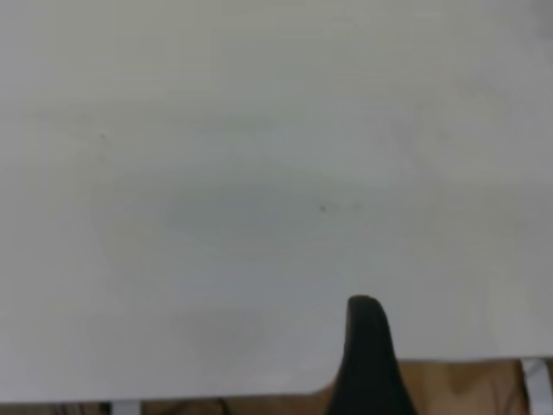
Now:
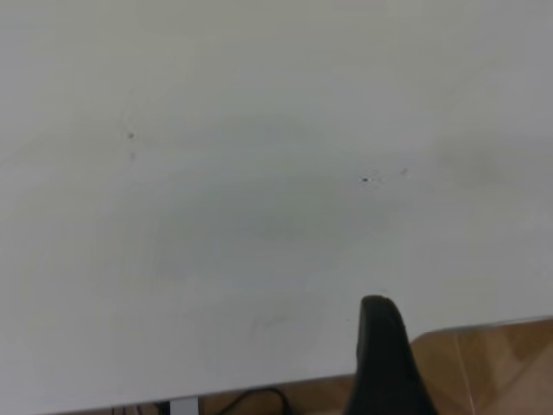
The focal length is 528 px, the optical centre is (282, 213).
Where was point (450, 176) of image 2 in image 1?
[409, 223]
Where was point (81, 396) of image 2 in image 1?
[36, 392]
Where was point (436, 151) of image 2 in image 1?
[399, 198]
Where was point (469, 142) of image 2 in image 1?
[430, 193]
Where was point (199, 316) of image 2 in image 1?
[159, 328]
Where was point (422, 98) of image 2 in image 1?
[392, 146]
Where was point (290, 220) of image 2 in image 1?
[257, 245]
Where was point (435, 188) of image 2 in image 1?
[393, 232]
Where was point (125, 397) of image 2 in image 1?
[78, 398]
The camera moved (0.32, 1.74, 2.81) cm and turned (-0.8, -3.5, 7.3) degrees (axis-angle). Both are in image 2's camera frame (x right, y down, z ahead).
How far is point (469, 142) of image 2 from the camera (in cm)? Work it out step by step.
Match in image 1: (430, 193)
Lens distortion: small
Without the rotation = (430, 193) rotated by (0.8, 3.5, -7.3) degrees = (461, 164)
Shift in y = 164 - 142 = 22 px
Pixels from centre = 164 - 213 = -49 px
Depth = (focal length * move down - pixels from centre * move ahead) / shift = (528 * 1.74 - (-49) * 2.81) / 22 = (918.72 - (-137.69)) / 22 = 1056.41 / 22 = 48.0 cm
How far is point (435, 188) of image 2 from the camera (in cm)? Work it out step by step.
Match in image 1: (393, 232)
Lens distortion: small
Without the rotation = (393, 232) rotated by (0.8, 3.5, -7.3) degrees = (428, 208)
Shift in y = 208 - 188 = 20 px
Pixels from centre = 208 - 213 = -5 px
Depth = (focal length * move down - pixels from centre * move ahead) / shift = (528 * 1.74 - (-5) * 2.81) / 20 = (918.72 - (-14.05)) / 20 = 932.77 / 20 = 46.6 cm
